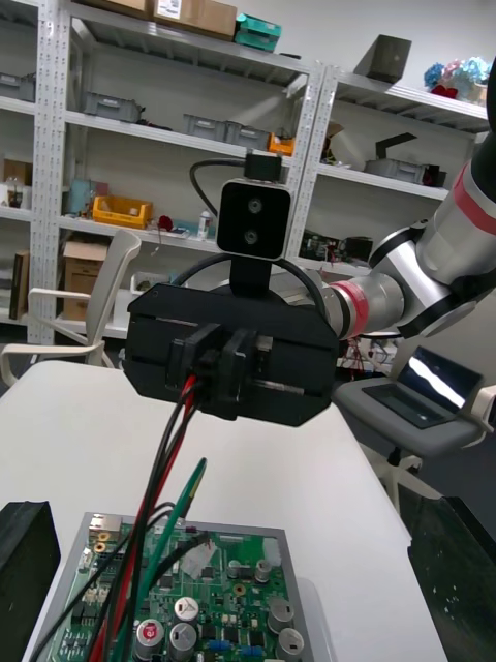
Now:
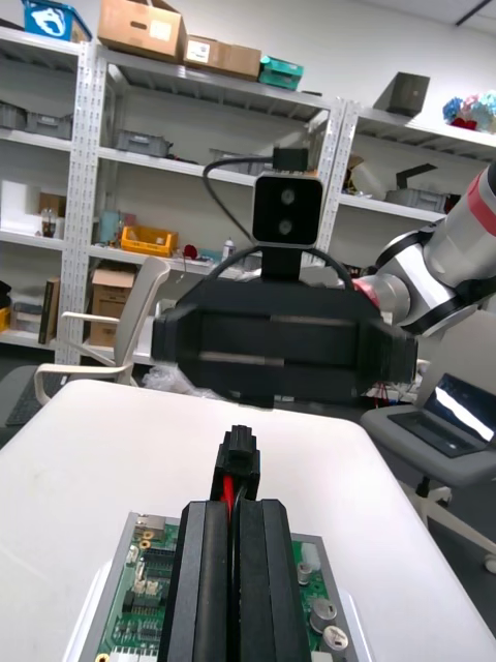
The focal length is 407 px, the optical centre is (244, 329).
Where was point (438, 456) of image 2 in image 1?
[410, 429]
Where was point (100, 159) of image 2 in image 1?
[68, 124]
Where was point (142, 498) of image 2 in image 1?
[108, 486]
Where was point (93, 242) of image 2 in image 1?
[63, 213]
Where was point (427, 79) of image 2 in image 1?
[408, 42]
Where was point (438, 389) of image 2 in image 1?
[412, 361]
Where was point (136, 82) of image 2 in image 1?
[104, 38]
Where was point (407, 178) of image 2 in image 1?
[387, 148]
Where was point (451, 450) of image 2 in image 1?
[421, 421]
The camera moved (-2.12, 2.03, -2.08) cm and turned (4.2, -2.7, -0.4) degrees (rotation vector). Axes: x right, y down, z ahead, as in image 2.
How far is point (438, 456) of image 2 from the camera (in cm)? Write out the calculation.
Same point in image 1: (410, 429)
Lens distortion: small
Without the rotation = (410, 429) rotated by (-4.2, 2.7, 0.4) degrees = (436, 465)
Parallax in y = 465 - 456 = 9 px, too small to triangulate
Depth: about 143.7 cm
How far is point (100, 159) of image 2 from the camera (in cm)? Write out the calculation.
Same point in image 1: (68, 124)
Lens distortion: small
Without the rotation = (68, 124) rotated by (-4.2, 2.7, 0.4) degrees = (97, 162)
Parallax in x = 97 - 100 = -3 px, too small to triangulate
Depth: about 239.0 cm
